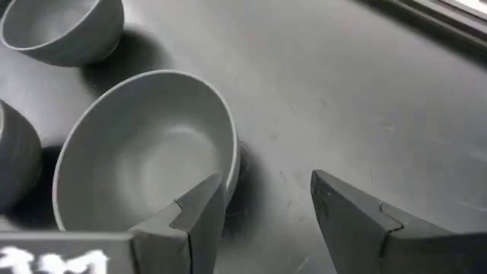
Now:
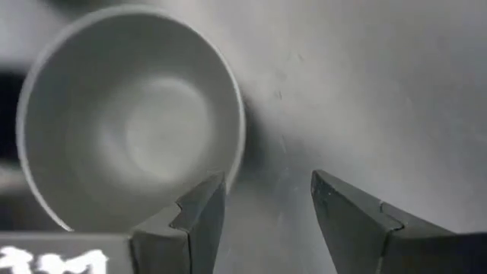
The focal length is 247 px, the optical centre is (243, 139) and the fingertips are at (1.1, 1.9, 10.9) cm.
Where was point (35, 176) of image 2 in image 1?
[59, 201]
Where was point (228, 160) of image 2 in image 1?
[227, 166]
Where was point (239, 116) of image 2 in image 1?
[233, 143]
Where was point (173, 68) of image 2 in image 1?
[184, 116]
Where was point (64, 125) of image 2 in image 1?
[92, 164]
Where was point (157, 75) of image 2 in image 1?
[173, 124]
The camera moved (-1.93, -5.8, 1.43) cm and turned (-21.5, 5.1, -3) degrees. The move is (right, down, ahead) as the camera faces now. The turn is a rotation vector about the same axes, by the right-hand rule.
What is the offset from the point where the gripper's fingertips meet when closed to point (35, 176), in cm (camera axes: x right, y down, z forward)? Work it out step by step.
In image 1: (59, 201)
Lens distortion: small
With the camera's turn undone = (59, 201) rotated by (21.5, -5.1, 3) degrees = (25, 97)
Shift in y = 97 - 176 = -79 px
Pixels from centre = 97 - 139 = -42 px
Depth = (focal length * move down - pixels from centre * move ahead) / shift = (247 * (-5.8) - (-42) * 1.43) / (-79) = (-1432.6 - (-60.06)) / (-79) = -1372.54 / (-79) = 17.4 cm
Right of the camera ≈ -14.9 cm
Down from the camera ≈ 2.7 cm
From the fingertips = (right, down, depth) - fingertips = (-14.9, 2.7, 17.4) - (1.1, 1.9, 10.9) = (-16.0, 0.8, 6.5) cm
Between the fingers? no
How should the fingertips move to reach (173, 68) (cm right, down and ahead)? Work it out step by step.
In image 1: (184, 116)
Lens distortion: small
With the camera's turn undone = (184, 116) rotated by (21.5, -5.1, 3) degrees = (155, 8)
Shift in y = 8 - 68 = -60 px
Pixels from centre = 8 - 139 = -131 px
Depth = (focal length * move down - pixels from centre * move ahead) / shift = (247 * (-5.8) - (-131) * 1.43) / (-60) = (-1432.6 - (-187.33)) / (-60) = -1245.27 / (-60) = 20.8 cm
Right of the camera = (x - centre x) * depth / focal length = (173 - 243) * 20.8 / 247 = -5.9 cm
Down from the camera = (y - centre y) * depth / focal length = (68 - 139) * 20.8 / 247 = -6.0 cm
From the fingertips = (right, down, depth) - fingertips = (-5.9, -6.0, 20.8) - (1.1, 1.9, 10.9) = (-7.0, -7.9, 9.9) cm
Between the fingers? no
